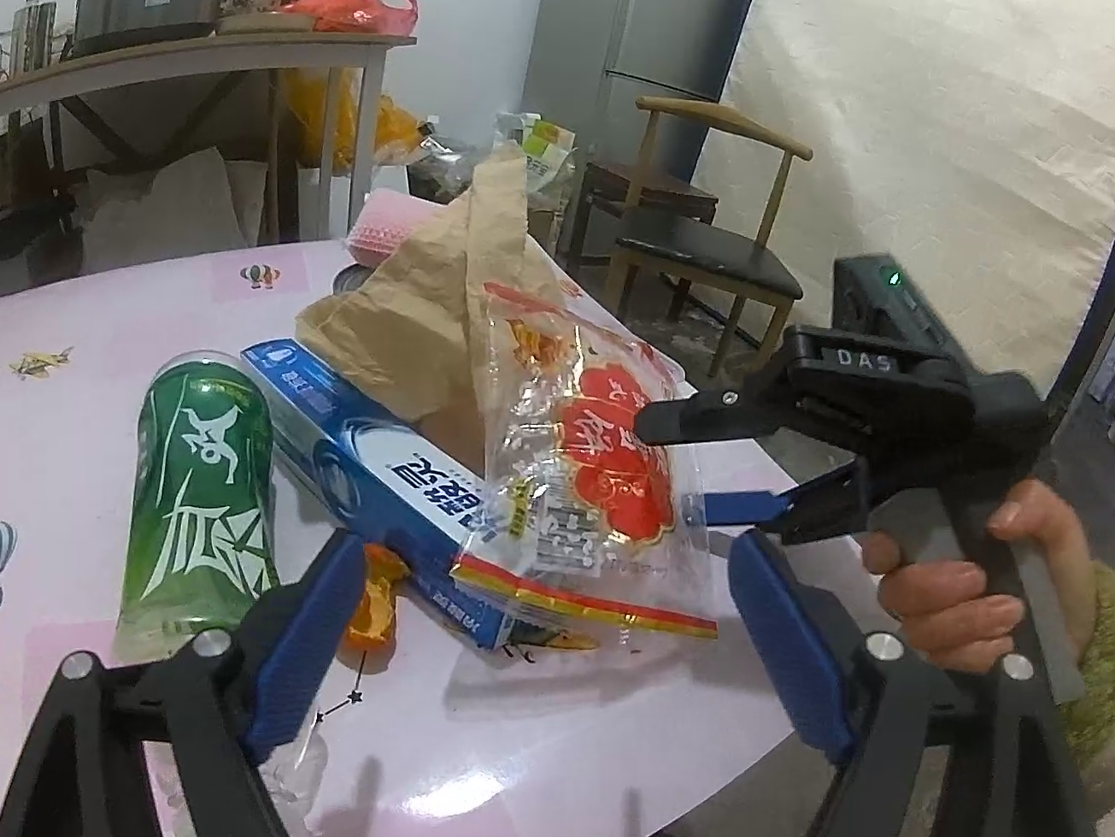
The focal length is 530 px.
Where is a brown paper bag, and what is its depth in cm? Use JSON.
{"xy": [405, 338], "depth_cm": 21.8}
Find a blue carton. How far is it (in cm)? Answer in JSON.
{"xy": [377, 476], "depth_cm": 20.3}
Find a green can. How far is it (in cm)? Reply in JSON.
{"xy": [196, 568], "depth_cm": 12.9}
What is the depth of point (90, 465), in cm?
21.8
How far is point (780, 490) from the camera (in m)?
0.321
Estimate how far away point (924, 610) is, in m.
0.152
